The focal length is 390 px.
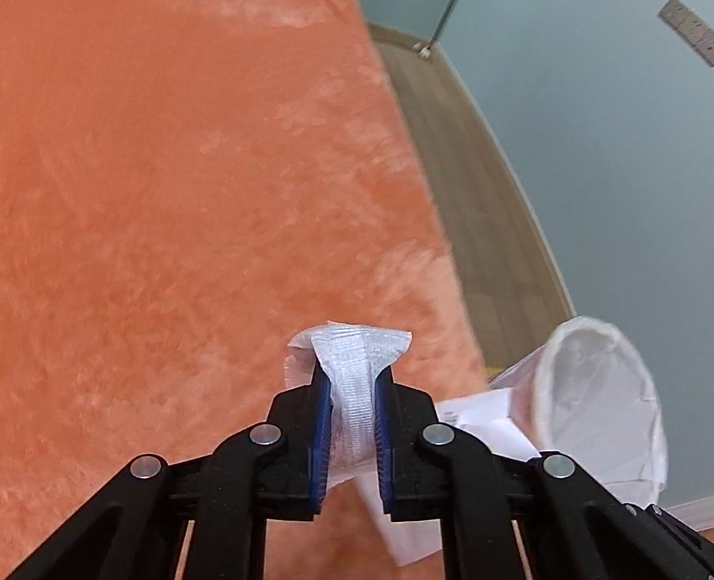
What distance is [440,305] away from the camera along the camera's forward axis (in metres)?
0.353

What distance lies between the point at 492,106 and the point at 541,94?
0.911 ft

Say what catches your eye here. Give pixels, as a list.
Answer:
- clear zip bag [354, 385]

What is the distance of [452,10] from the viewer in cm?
159.7

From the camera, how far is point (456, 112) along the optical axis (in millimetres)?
1548

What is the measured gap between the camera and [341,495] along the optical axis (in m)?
0.237

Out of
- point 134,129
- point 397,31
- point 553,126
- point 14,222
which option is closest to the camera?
point 14,222

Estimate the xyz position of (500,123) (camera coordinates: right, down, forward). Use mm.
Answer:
(574, -650, 1383)

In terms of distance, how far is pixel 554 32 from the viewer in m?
1.058

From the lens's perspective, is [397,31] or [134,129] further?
[397,31]

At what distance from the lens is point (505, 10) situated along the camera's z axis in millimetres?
1262

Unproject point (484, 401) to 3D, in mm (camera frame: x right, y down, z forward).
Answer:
(54, 48, 156)

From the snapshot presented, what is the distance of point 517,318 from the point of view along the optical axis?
108.8 cm

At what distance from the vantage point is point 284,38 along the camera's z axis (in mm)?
483

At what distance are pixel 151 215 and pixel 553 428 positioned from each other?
564 mm

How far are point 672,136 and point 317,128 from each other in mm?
979

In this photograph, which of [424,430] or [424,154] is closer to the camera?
[424,430]

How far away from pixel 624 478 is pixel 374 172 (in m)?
0.480
